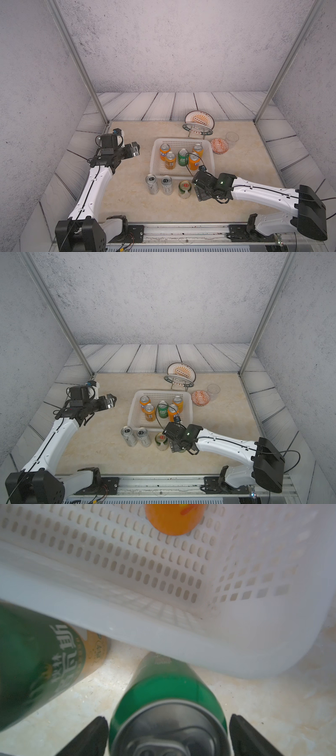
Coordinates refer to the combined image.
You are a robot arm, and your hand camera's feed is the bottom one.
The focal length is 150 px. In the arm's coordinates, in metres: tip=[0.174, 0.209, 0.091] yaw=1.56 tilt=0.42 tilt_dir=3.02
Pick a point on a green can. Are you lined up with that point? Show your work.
Green can: at (166, 688)
Where the gripper would land: (170, 716)
Error right in the picture ≈ -0.003 m
Error up in the picture ≈ 0.025 m
Picture right, in the arm's axes = (cos(yaw), sin(yaw)) = (cos(1.56), sin(1.56)) = (0.011, 1.000)
Picture up, in the arm's axes = (-sin(yaw), cos(yaw)) = (-1.000, 0.011)
Move = error right · picture right + error up · picture up = -0.003 · (0.011, 1.000) + 0.025 · (-1.000, 0.011) = (-0.025, -0.003) m
New position = tip + move = (0.174, 0.209) + (-0.025, -0.003) = (0.149, 0.206) m
Length of the move = √((-0.025)² + (-0.003)²) = 0.025 m
Lined up (within 0.02 m)? 0.025 ≥ 0.02, so no
